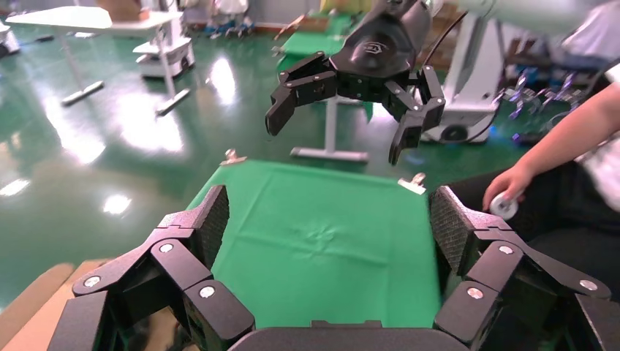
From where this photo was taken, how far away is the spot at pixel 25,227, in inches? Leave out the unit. 66.9
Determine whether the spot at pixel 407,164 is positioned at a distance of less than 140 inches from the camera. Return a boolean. True
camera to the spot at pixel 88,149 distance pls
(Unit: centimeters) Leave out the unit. 230.2
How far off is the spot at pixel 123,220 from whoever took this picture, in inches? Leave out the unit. 69.6
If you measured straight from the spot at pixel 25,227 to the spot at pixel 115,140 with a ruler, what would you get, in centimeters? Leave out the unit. 91.7
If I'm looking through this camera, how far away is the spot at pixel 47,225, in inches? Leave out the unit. 67.7
